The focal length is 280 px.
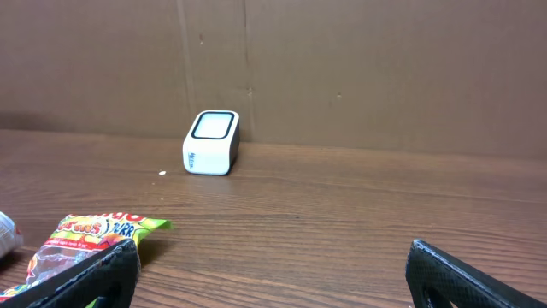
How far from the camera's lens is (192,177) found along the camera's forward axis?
0.52m

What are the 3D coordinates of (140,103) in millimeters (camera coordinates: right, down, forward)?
(-322, -123, 681)

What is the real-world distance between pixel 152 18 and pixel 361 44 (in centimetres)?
44.1

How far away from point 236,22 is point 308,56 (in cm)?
16.4

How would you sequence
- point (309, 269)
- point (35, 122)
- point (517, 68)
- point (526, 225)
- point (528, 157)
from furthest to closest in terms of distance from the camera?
point (35, 122) > point (528, 157) > point (517, 68) > point (526, 225) > point (309, 269)

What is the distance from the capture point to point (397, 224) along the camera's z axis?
0.39 meters

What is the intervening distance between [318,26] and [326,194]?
325 mm

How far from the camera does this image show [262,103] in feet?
2.05

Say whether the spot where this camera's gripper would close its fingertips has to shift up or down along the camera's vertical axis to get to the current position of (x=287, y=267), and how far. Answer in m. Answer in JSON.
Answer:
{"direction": "down", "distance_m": 0.098}

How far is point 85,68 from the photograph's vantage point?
671 millimetres

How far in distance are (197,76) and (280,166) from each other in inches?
11.11

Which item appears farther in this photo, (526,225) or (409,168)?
(409,168)

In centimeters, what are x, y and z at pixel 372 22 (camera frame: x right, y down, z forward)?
(19.1, -24.5, 51.9)

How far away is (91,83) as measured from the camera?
2.249 ft

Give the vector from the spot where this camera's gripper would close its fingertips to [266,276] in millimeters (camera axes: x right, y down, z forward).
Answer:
(-5, 104, 216)

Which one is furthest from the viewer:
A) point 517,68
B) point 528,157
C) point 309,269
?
point 528,157

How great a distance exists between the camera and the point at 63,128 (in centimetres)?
75.9

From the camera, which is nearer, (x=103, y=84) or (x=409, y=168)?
(x=409, y=168)

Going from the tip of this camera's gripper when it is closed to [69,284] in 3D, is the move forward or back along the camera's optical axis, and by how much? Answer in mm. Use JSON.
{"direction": "back", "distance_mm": 30}

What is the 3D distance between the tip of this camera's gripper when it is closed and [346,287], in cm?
24.4

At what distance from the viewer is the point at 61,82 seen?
0.70 m

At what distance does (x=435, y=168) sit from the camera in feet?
1.75

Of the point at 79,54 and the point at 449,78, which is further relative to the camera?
the point at 79,54

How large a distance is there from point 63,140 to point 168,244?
0.54 meters

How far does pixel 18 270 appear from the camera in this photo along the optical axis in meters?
0.32

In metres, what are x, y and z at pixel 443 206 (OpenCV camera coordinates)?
(0.264, 0.082, 0.422)

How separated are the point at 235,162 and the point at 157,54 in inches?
12.09
